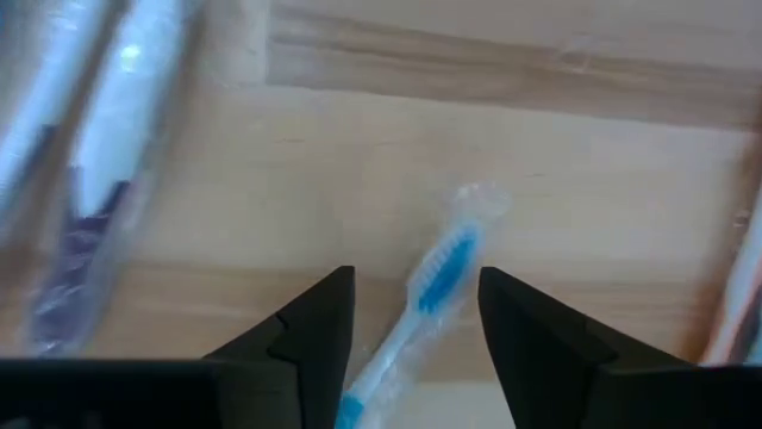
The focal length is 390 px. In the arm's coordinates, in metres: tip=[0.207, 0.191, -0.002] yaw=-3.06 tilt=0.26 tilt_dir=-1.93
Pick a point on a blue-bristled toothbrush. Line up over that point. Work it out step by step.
Blue-bristled toothbrush: at (435, 280)
Going straight down, the gripper lands at: (411, 271)
Gap right in the picture ≈ 0.008 m
Gap up in the picture ≈ -0.004 m
Picture right, in the arm's axes = (cos(yaw), sin(yaw)) = (cos(-3.06), sin(-3.06)) = (-0.997, -0.082)
Picture up, in the arm's axes = (-sin(yaw), cos(yaw)) = (0.082, -0.997)
Move = gap right * picture right + gap up * picture up = 0.008 * (-0.997, -0.082) + (-0.004) * (0.082, -0.997) = (-0.008, 0.003) m
Goal = tip + move = (0.207, 0.191) + (-0.008, 0.003) = (0.199, 0.194) m
Length of the move = sqrt((-0.008)^2 + 0.003^2) = 0.009 m
Lined up before the move (within 0.02 m)? 0.009 < 0.02, so yes
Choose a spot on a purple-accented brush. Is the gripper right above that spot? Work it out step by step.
Purple-accented brush: at (75, 227)
Going straight down, the gripper lands at: (411, 271)
Gap right in the picture ≈ -0.091 m
Gap up in the picture ≈ 0.015 m
Picture right, in the arm's axes = (cos(yaw), sin(yaw)) = (cos(-3.06), sin(-3.06)) = (-0.997, -0.082)
Picture up, in the arm's axes = (-sin(yaw), cos(yaw)) = (0.082, -0.997)
Move = gap right * picture right + gap up * picture up = -0.091 * (-0.997, -0.082) + 0.015 * (0.082, -0.997) = (0.092, -0.007) m
Goal = tip + move = (0.207, 0.191) + (0.092, -0.007) = (0.299, 0.184) m
Length of the move = sqrt(0.092^2 + (-0.007)^2) = 0.092 m
Lined up (within 0.02 m)? 0.092 >= 0.02, so no
